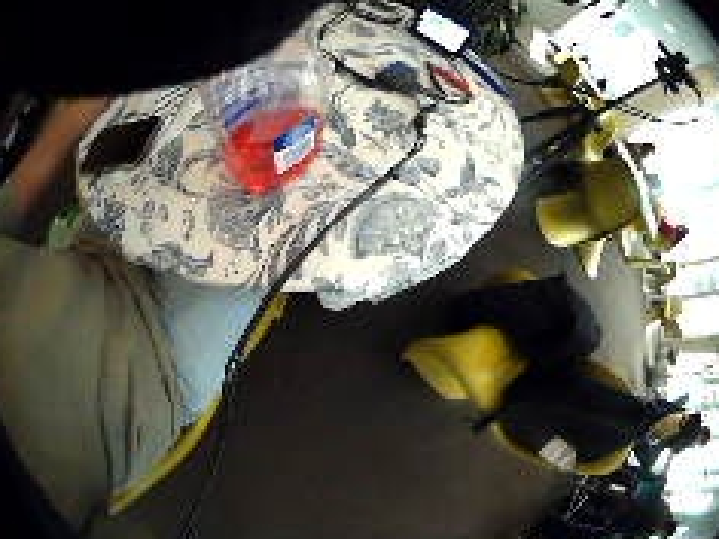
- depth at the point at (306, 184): 25.0 centimetres
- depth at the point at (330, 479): 75.5 centimetres
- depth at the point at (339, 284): 23.5 centimetres
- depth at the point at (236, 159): 17.5 centimetres
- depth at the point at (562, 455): 37.5 centimetres
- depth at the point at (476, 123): 35.7 centimetres
